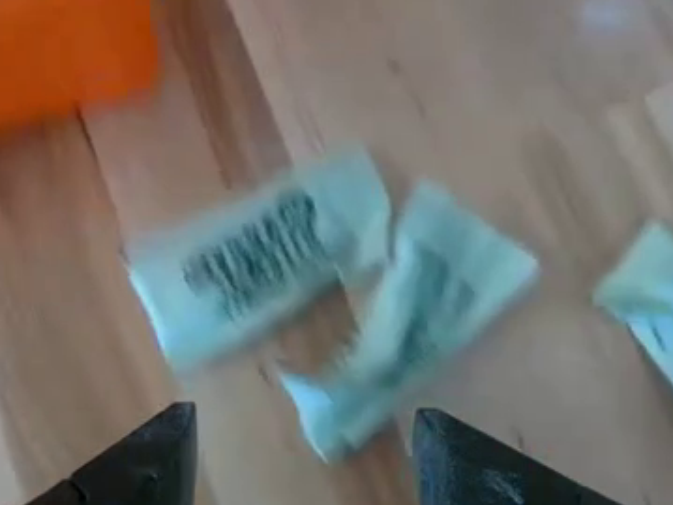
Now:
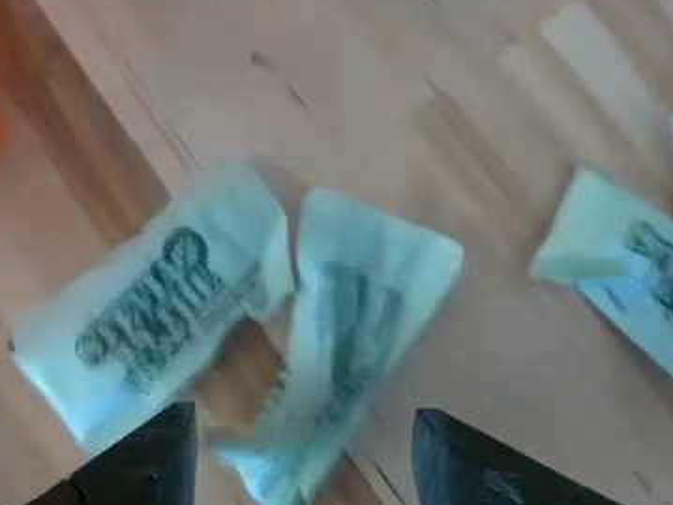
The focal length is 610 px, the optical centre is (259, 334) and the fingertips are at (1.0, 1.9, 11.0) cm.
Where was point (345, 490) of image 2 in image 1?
[384, 451]
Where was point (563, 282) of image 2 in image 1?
[615, 312]
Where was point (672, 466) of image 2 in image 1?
out of view
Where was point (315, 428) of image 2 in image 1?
[372, 387]
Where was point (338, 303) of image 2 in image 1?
[420, 283]
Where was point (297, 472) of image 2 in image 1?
[347, 423]
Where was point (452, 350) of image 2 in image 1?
[507, 348]
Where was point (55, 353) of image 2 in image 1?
[162, 270]
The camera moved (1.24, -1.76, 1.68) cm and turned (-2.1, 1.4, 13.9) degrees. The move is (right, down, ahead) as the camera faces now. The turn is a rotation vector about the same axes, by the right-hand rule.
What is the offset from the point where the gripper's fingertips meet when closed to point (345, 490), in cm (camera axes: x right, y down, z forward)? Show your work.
Same point in image 1: (384, 451)
Lens distortion: small
Without the rotation = (384, 451) rotated by (2.1, -1.4, -13.9) degrees = (390, 396)
Disparity in y = 396 - 490 = -94 px
Pixels from centre = 396 - 334 = 62 px
Depth = (focal length × move down - pixels from centre × move ahead) / disparity = (610 × (-1.76) - 62 × 1.68) / (-94) = (-1073.6 - 104.16) / (-94) = -1177.76 / (-94) = 12.5 cm
Right of the camera = (x - centre x) × depth / focal length = (345 - 259) × 12.5 / 610 = 1.8 cm
Down from the camera = (y - centre y) × depth / focal length = (490 - 334) × 12.5 / 610 = 3.2 cm
Offset = (right, down, depth) - fingertips = (1.8, 3.2, 12.5) - (1.0, 1.9, 11.0) = (0.8, 1.3, 1.5) cm
Is that point where the fingertips would close? maybe
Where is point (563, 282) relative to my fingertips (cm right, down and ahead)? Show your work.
Same point in image 1: (615, 312)
Lens distortion: small
Without the rotation = (615, 312) rotated by (2.1, -1.4, -13.9) degrees = (579, 208)
Disparity in y = 208 - 282 = -74 px
Pixels from centre = 208 - 334 = -126 px
Depth = (focal length × move down - pixels from centre × move ahead) / disparity = (610 × (-1.76) - (-126) × 1.68) / (-74) = (-1073.6 - (-211.68)) / (-74) = -861.92 / (-74) = 11.6 cm
Right of the camera = (x - centre x) × depth / focal length = (563 - 259) × 11.6 / 610 = 5.8 cm
Down from the camera = (y - centre y) × depth / focal length = (282 - 334) × 11.6 / 610 = -1.0 cm
Offset = (right, down, depth) - fingertips = (5.8, -1.0, 11.6) - (1.0, 1.9, 11.0) = (4.8, -2.9, 0.6) cm
Is that point where the fingertips would close? no
